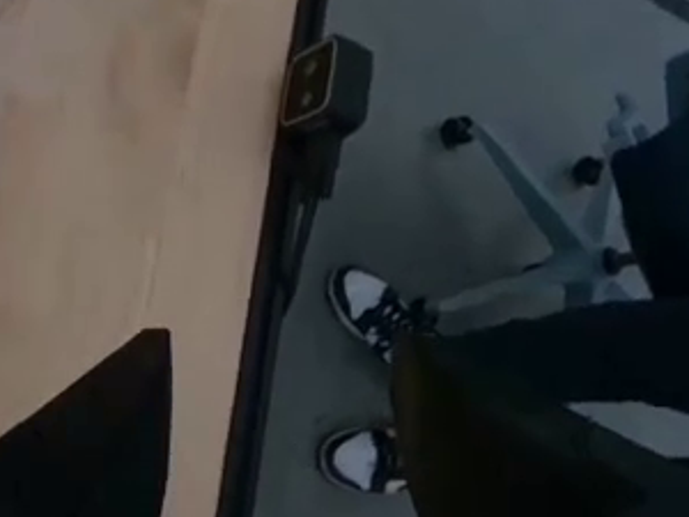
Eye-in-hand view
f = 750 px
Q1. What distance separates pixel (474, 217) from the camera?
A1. The depth is 5.2 ft.

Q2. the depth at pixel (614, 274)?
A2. I'd say 4.7 ft.

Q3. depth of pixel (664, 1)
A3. Approximately 6.7 ft.

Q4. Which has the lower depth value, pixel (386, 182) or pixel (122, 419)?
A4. That would be pixel (122, 419).

